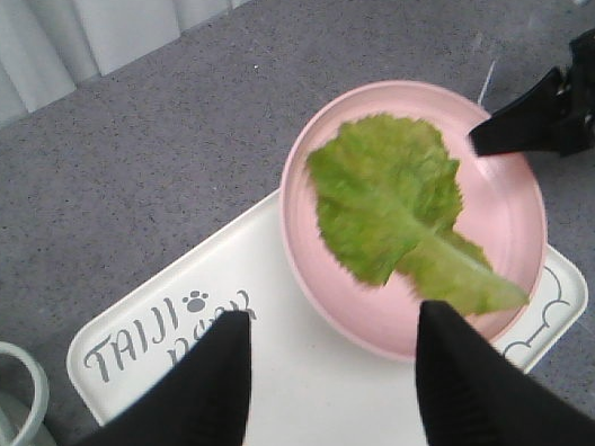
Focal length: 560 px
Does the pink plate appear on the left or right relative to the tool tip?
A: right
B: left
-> A: right
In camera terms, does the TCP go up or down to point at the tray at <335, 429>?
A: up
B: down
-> B: down
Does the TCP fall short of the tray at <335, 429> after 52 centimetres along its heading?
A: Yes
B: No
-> B: No
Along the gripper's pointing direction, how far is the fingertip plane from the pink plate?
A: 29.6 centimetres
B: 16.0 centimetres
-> A: 29.6 centimetres
